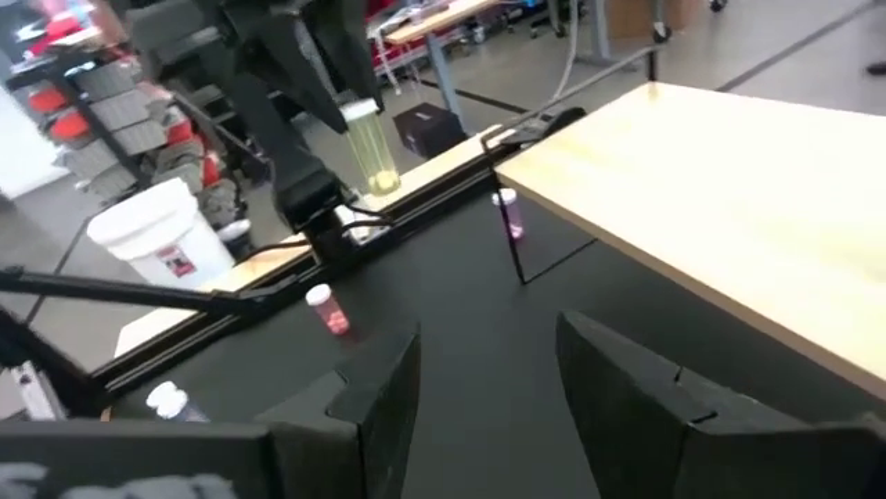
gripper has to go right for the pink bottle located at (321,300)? No
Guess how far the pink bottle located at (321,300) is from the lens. 20 inches or so.
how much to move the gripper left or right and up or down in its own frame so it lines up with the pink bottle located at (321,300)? The gripper should go 6 inches left and 7 inches down.
